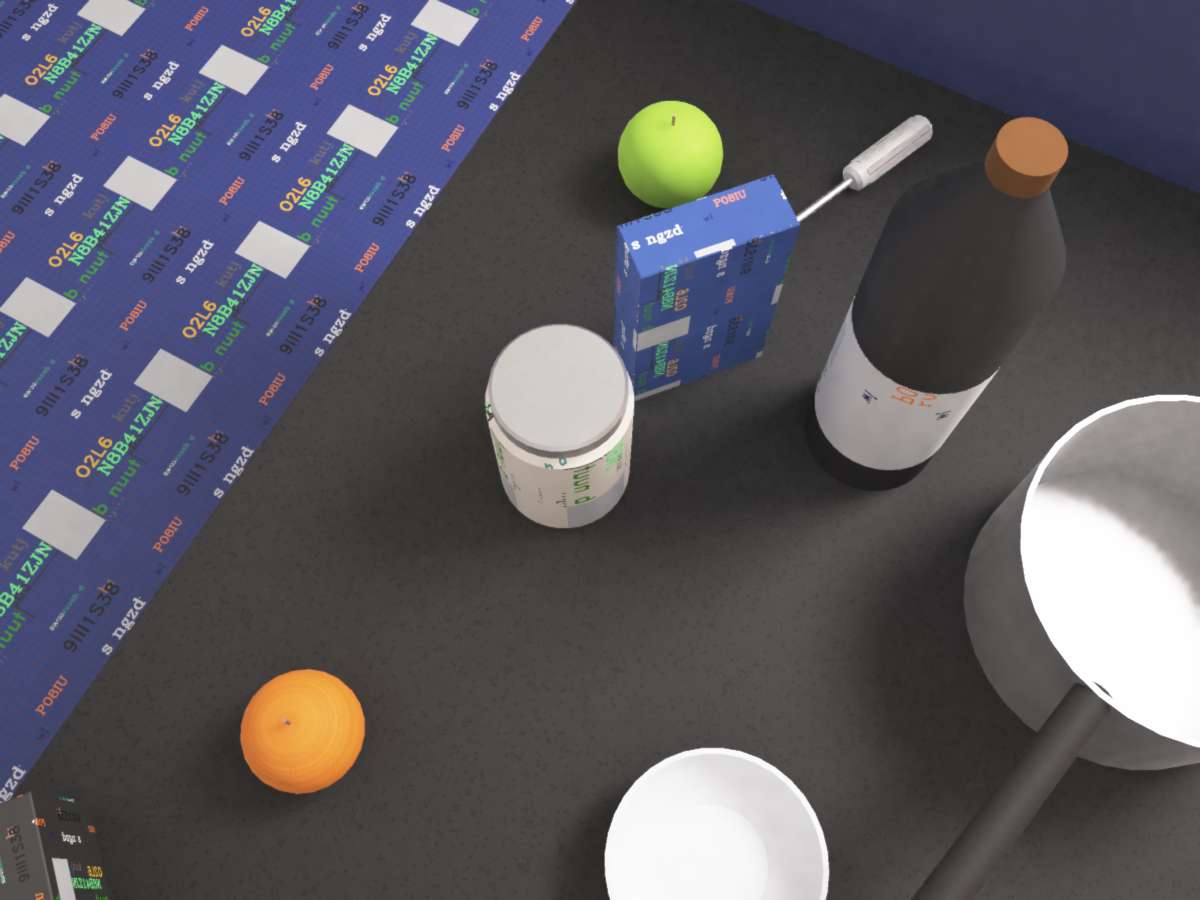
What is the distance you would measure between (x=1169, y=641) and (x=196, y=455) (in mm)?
1246

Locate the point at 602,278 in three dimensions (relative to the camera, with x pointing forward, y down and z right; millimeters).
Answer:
(812, -123, 2)

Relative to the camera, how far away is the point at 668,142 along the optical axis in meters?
0.77

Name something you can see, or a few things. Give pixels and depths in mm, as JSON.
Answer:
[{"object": "jar", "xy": [561, 424], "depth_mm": 623}, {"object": "screwdriver", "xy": [878, 159], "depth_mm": 825}]

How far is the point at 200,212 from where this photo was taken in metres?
1.70

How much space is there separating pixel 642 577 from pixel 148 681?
315 millimetres

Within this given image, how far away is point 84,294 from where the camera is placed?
1.65m

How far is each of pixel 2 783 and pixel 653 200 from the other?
113.7 cm

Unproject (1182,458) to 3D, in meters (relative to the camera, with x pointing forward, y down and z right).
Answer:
(0.711, 0.005, 0.365)

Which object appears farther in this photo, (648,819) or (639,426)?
(639,426)

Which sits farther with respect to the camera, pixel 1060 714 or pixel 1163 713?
pixel 1163 713

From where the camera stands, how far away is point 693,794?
67.2cm

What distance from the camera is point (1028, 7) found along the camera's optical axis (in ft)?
2.73

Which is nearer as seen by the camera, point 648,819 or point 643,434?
point 648,819

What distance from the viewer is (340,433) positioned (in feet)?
2.52

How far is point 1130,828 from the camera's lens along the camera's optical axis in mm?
673

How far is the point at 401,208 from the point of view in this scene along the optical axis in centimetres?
170.1

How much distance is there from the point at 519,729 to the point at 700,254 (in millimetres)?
306
